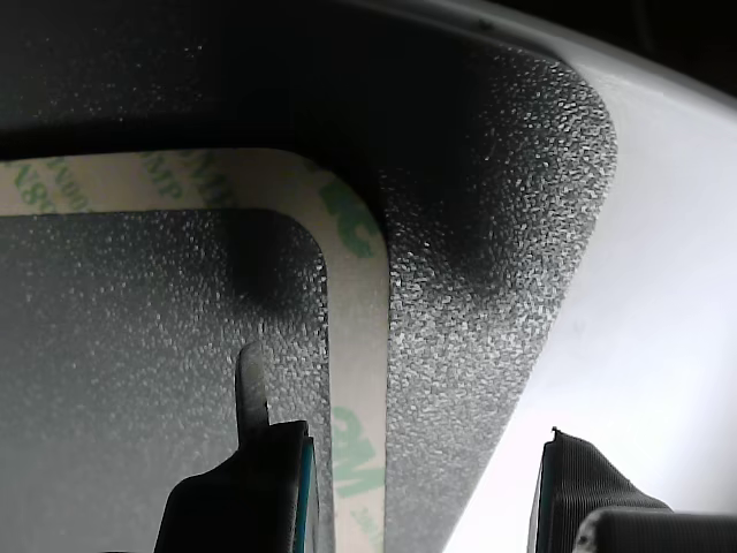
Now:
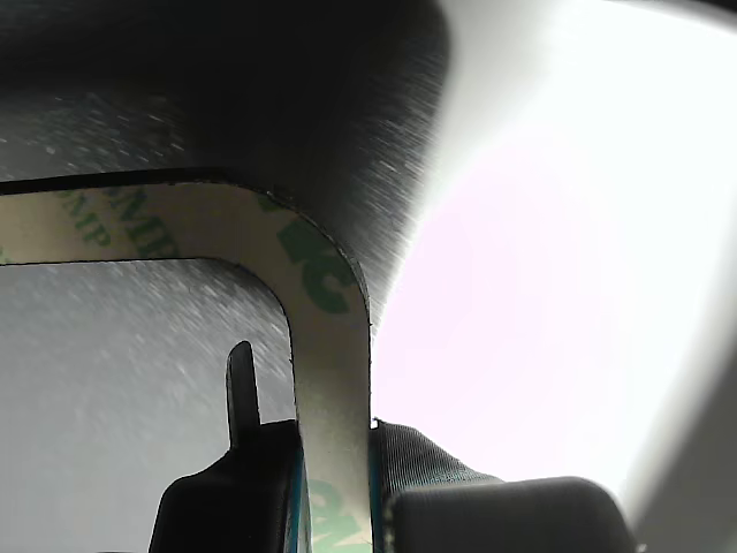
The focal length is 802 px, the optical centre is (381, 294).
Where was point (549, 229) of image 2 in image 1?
[675, 350]
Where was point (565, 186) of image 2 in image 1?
[698, 312]
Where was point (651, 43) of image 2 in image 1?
out of view
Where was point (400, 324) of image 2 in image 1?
[525, 422]
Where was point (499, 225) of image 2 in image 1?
[635, 341]
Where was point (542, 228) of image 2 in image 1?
[669, 348]
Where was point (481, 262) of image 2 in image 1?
[611, 373]
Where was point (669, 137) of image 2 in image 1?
out of view
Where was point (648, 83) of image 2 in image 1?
out of view
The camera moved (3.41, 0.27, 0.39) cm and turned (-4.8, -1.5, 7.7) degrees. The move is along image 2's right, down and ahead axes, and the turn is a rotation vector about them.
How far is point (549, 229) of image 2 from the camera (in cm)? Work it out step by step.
Match in image 1: (675, 350)
Lens distortion: too large to triangulate
Depth by eye ≈ 15.4 cm
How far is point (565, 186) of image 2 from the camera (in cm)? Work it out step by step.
Match in image 1: (698, 312)
Lens distortion: too large to triangulate
Depth by eye ≈ 14.8 cm
